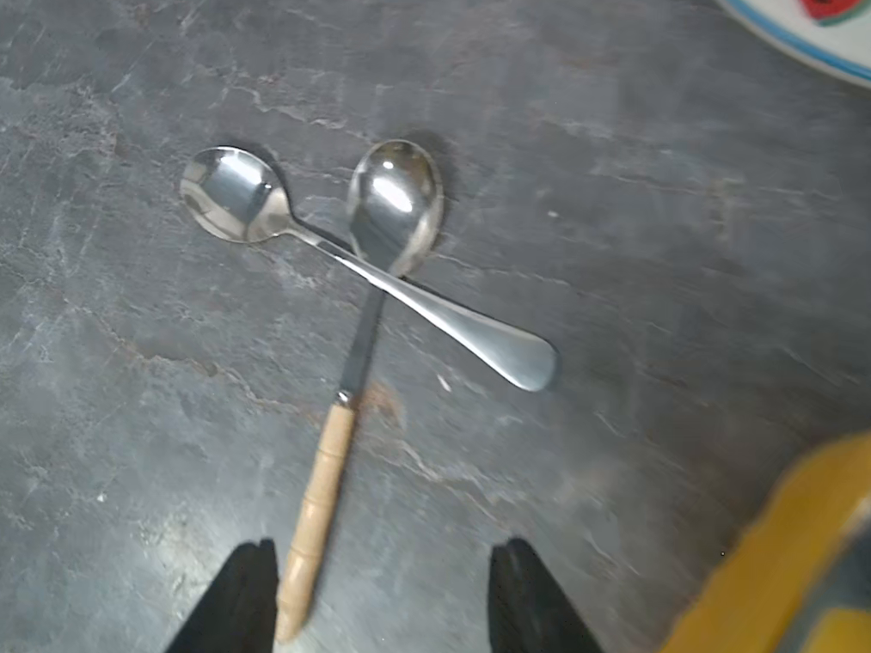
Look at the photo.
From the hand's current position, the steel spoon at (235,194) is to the left.
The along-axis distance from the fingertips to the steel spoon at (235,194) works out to 162 mm.
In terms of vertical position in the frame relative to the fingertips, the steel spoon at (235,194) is further up.
